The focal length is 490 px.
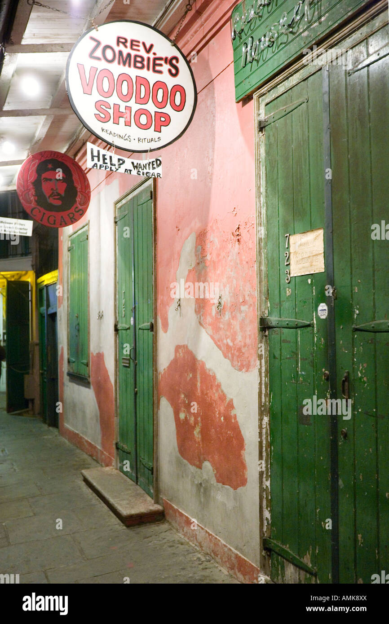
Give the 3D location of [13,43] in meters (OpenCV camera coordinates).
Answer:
(-1.57, -2.33, 4.27)

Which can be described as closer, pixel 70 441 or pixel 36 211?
pixel 36 211

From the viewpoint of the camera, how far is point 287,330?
2875 mm

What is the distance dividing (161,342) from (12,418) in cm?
719

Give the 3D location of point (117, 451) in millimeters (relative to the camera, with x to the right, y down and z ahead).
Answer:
(-914, 1650, 5820)

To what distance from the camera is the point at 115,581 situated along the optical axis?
3.38 meters

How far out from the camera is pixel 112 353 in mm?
6117

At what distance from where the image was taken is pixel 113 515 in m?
4.62

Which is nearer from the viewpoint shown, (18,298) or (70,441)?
(70,441)

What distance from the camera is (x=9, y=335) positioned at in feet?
37.6

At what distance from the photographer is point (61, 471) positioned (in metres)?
6.29

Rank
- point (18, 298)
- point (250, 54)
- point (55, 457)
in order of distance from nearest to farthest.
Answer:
1. point (250, 54)
2. point (55, 457)
3. point (18, 298)

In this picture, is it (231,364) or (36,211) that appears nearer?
(231,364)

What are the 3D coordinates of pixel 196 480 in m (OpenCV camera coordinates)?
(0.01, 1.35, 3.94)

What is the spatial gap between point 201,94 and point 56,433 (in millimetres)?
6761

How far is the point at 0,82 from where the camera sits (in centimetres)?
504

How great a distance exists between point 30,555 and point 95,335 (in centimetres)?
332

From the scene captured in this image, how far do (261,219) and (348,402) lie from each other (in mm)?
1288

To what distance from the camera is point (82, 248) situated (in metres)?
7.39

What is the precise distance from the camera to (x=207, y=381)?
3.77 m

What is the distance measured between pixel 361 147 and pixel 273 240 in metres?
0.82

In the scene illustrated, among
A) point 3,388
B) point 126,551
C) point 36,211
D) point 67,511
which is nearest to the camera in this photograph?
point 126,551

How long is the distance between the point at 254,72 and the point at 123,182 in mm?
2839
